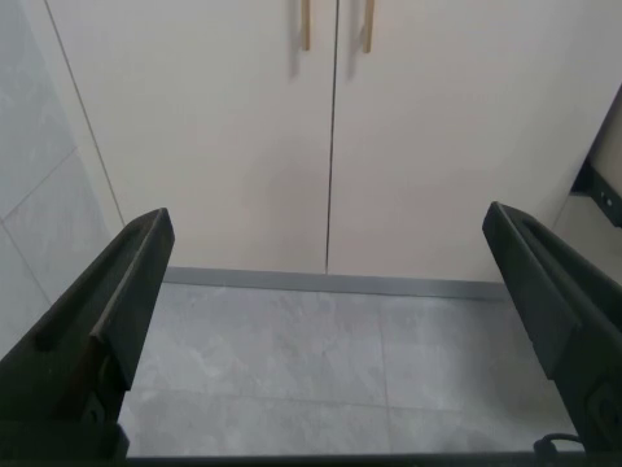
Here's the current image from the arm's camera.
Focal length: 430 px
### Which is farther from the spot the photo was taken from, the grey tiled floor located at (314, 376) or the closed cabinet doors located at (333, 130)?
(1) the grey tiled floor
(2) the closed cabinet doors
1

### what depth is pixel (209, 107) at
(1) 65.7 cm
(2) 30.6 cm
1

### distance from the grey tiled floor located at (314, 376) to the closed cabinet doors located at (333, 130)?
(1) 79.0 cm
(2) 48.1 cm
2

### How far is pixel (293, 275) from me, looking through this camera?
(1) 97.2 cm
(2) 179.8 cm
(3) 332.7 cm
1

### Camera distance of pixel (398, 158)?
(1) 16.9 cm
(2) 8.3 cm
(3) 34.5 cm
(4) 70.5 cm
4

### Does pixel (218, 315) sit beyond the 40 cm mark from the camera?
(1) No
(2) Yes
2

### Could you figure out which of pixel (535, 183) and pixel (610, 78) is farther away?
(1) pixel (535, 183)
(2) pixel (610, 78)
1

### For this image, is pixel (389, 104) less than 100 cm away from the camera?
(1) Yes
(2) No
1

